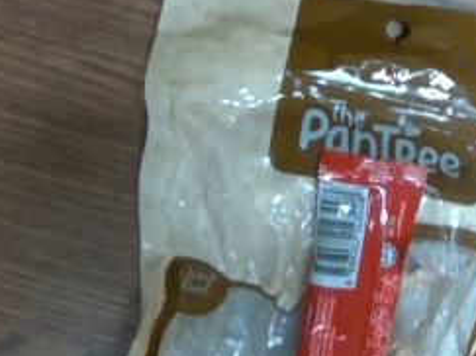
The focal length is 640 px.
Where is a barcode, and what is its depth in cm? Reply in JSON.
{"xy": [341, 198], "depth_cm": 19.7}
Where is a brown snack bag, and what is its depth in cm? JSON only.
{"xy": [298, 69], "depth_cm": 20.2}
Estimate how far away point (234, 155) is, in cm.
20.2
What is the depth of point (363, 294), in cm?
20.1
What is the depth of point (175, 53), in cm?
20.8
